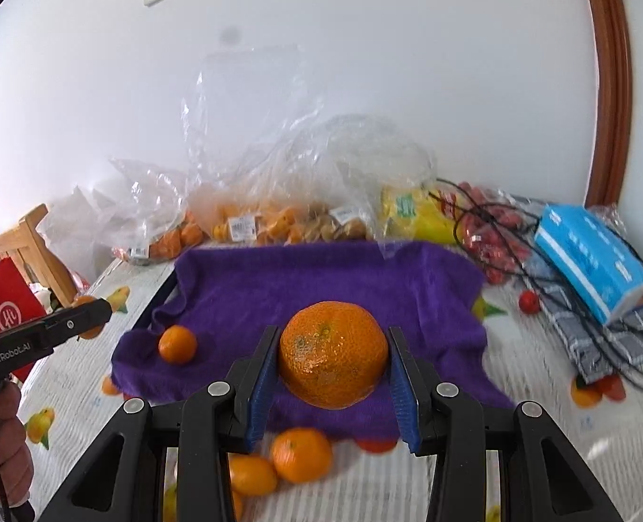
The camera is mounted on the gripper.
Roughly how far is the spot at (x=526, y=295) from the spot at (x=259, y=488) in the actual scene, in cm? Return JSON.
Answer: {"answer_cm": 30.8}
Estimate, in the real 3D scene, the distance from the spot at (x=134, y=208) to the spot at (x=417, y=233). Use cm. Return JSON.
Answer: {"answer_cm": 40.3}
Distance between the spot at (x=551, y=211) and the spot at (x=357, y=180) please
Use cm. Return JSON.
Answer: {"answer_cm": 24.5}
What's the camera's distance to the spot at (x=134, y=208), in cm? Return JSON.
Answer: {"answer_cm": 36.5}
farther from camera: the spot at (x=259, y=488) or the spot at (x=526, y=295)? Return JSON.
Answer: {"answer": "spot at (x=526, y=295)"}
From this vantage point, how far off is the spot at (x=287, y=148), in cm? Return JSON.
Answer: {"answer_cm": 31.0}
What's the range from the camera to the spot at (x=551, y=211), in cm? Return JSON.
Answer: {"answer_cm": 26.8}
